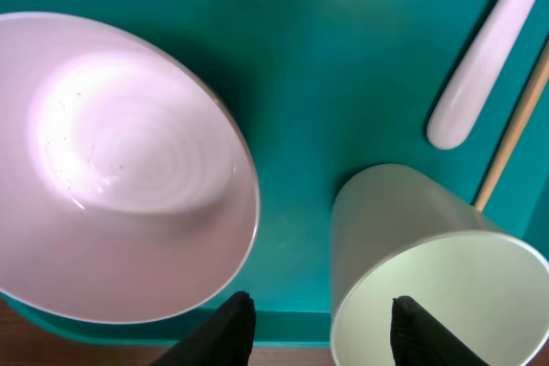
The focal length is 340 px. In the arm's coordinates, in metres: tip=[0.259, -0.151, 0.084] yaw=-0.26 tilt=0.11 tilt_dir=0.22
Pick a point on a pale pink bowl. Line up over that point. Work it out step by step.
Pale pink bowl: pixel (124, 182)
Where the gripper would land: (305, 185)
Error right in the picture: about -0.089 m
Error up in the picture: about 0.005 m
Picture right, in the arm's axes = (cos(yaw), sin(yaw)) = (cos(-0.26), sin(-0.26)) = (0.966, -0.257)
Picture up, in the arm's axes = (-sin(yaw), cos(yaw)) = (0.257, 0.966)
Move = error right * picture right + error up * picture up = -0.089 * (0.966, -0.257) + 0.005 * (0.257, 0.966) = (-0.085, 0.028) m
Goal = tip + move = (0.259, -0.151) + (-0.085, 0.028) = (0.174, -0.123) m
Distance to move = sqrt((-0.085)^2 + 0.028^2) = 0.089 m
Lined up to begin with (within 0.02 m)? 0.089 >= 0.02, so no
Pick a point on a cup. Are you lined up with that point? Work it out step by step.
Cup: pixel (429, 266)
Where the gripper would land: (305, 185)
Error right in the picture: about 0.063 m
Error up in the picture: about -0.037 m
Picture right, in the arm's axes = (cos(yaw), sin(yaw)) = (cos(-0.26), sin(-0.26)) = (0.966, -0.257)
Picture up, in the arm's axes = (-sin(yaw), cos(yaw)) = (0.257, 0.966)
Move = error right * picture right + error up * picture up = 0.063 * (0.966, -0.257) + (-0.037) * (0.257, 0.966) = (0.051, -0.052) m
Goal = tip + move = (0.259, -0.151) + (0.051, -0.052) = (0.310, -0.203) m
Distance to move = sqrt(0.051^2 + (-0.052)^2) = 0.073 m
Lined up (within 0.02 m)? 0.073 >= 0.02, so no
